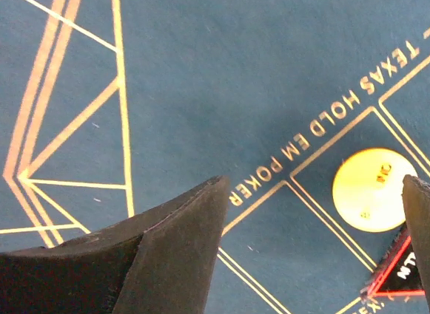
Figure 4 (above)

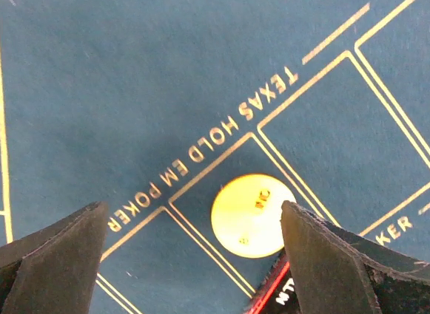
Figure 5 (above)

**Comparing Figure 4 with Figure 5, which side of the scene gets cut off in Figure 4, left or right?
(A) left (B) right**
(B) right

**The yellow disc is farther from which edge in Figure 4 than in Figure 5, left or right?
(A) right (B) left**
(B) left

